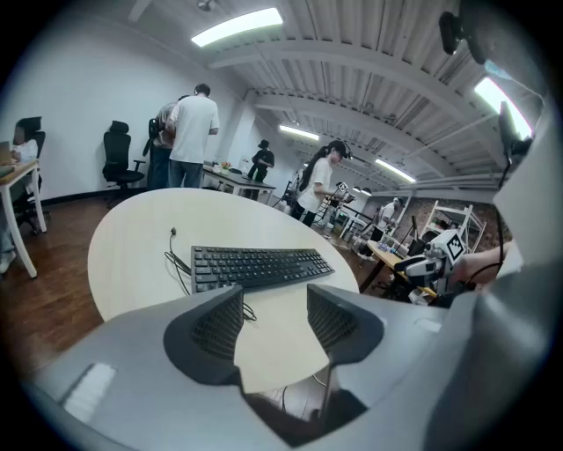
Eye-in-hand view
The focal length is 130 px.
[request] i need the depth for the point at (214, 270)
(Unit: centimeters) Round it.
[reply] It's roughly 23 cm from the lens.
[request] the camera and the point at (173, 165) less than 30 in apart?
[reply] no
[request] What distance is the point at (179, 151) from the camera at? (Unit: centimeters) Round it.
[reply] I'd estimate 107 cm.
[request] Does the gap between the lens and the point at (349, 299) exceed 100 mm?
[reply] no
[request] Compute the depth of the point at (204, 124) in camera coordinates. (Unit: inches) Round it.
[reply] Around 43 in.
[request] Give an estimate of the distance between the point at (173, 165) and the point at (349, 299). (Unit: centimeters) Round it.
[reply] The distance is about 171 cm.
